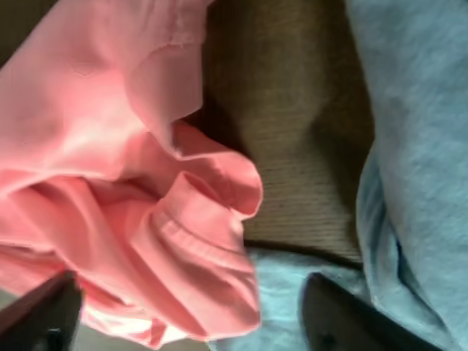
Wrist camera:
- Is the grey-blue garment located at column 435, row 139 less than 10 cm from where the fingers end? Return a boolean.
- True
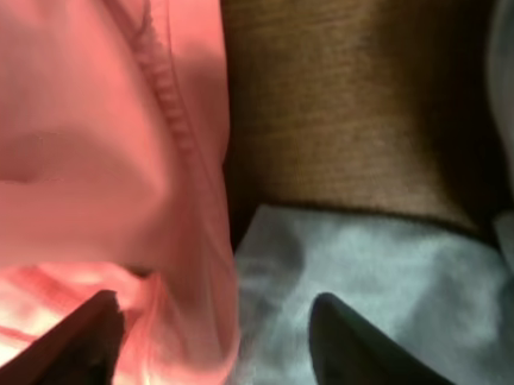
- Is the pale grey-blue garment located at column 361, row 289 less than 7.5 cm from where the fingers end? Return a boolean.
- True
